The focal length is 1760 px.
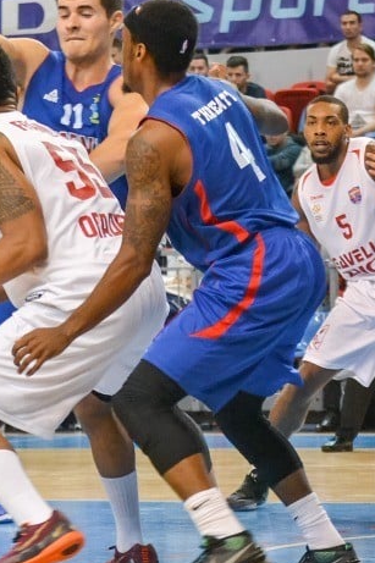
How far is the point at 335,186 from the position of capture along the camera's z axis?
339 inches

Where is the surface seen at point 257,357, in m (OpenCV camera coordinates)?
(0.20, 0.22, 5.11)

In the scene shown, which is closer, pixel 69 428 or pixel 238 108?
pixel 238 108

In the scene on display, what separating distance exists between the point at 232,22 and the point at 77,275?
458 inches

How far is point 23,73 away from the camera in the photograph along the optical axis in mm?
6688

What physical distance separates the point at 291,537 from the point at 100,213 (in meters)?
2.01

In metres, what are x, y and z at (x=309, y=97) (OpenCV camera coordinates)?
(1.08, -1.63, 15.61)

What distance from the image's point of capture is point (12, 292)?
533cm

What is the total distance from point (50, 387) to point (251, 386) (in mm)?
599

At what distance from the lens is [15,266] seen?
4983mm

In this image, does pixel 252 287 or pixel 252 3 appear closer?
pixel 252 287

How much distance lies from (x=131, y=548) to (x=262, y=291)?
1064mm

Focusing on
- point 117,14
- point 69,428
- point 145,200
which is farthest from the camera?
point 69,428

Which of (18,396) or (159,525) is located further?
(159,525)

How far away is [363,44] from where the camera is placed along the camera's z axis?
14834mm

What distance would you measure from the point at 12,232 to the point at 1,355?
0.36 metres

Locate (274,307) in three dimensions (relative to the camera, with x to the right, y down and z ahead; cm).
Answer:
(25, 7, 510)

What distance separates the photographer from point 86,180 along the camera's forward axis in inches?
206

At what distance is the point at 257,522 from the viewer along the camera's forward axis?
7.41 m

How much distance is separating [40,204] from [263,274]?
68 centimetres

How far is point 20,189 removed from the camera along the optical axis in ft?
16.5

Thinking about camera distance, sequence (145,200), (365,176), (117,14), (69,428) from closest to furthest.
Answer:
(145,200) < (117,14) < (365,176) < (69,428)

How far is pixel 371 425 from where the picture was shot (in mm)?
14149
